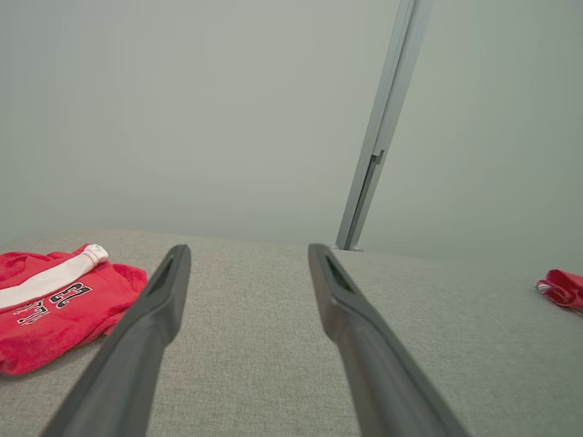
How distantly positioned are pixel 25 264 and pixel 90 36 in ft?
1.634

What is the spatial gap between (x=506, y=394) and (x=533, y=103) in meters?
0.729

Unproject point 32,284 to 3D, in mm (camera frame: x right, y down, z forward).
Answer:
(-253, 66, 264)

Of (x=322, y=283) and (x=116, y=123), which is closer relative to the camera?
(x=322, y=283)

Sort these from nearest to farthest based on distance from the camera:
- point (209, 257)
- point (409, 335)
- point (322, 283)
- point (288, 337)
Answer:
point (322, 283), point (288, 337), point (409, 335), point (209, 257)

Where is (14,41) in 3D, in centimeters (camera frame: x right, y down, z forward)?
(-55.4, -35.7, 51.3)

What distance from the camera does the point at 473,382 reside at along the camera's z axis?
0.949 feet

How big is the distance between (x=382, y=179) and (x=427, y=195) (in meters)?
0.129

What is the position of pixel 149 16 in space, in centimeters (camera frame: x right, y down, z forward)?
(-27.9, -40.1, 54.7)

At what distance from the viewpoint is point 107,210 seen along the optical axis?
2.266ft

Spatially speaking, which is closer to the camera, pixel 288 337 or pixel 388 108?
pixel 288 337

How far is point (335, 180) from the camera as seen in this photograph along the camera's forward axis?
76.0 cm

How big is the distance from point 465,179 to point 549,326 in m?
0.483

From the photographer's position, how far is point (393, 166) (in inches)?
30.55

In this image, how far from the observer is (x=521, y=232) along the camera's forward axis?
35.01 inches

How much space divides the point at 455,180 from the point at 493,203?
134 millimetres

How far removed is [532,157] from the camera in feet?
2.622

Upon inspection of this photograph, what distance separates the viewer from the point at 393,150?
2.493ft

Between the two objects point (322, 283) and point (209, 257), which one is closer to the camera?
point (322, 283)

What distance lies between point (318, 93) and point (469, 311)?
502 mm

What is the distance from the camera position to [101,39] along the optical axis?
1.790ft

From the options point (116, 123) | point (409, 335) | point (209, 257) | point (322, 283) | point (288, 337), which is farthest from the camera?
point (116, 123)

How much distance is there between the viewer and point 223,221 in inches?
29.71
